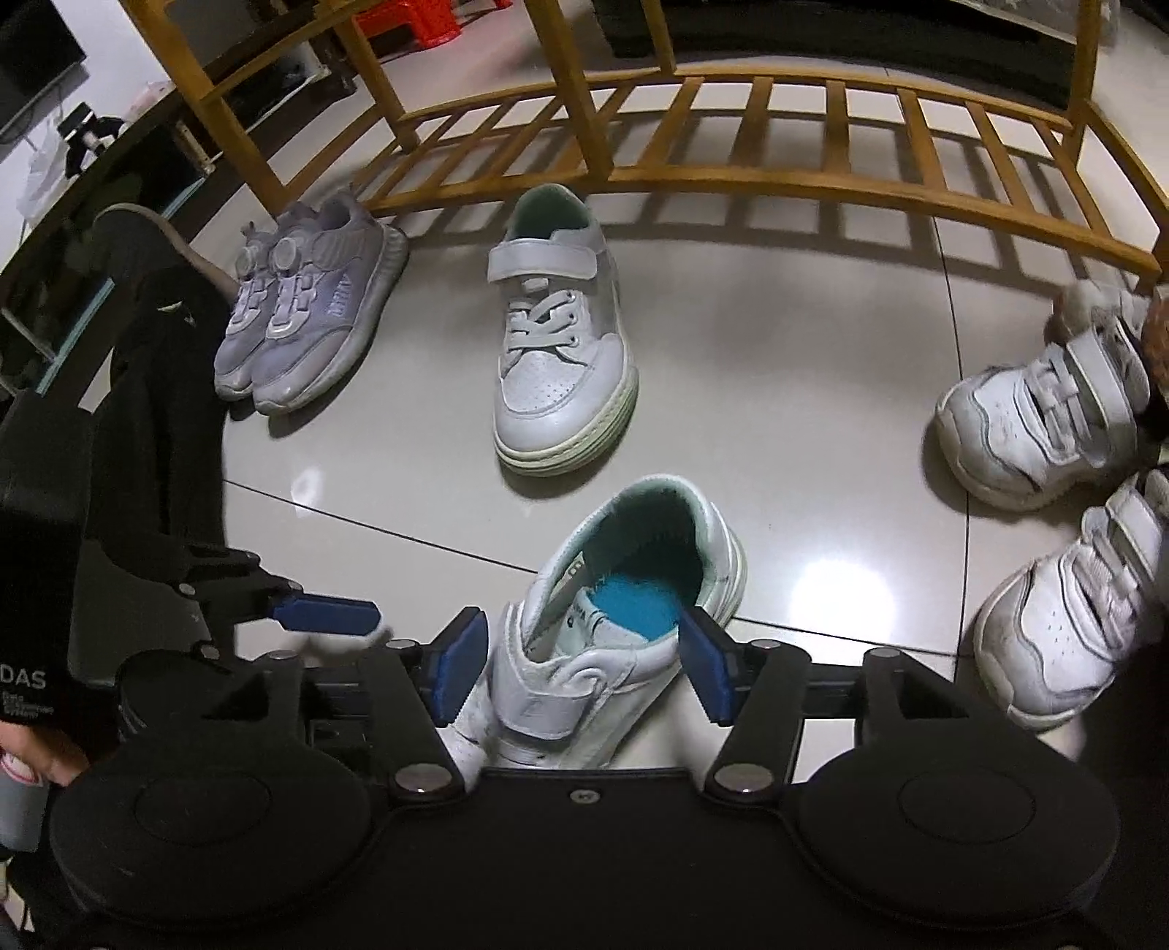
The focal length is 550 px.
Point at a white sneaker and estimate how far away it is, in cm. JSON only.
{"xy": [566, 394], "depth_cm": 26.6}
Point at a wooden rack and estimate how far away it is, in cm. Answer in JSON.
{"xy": [411, 163], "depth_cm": 46.1}
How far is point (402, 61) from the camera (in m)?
1.016
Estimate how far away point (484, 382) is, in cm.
33.5
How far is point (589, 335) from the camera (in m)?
0.277
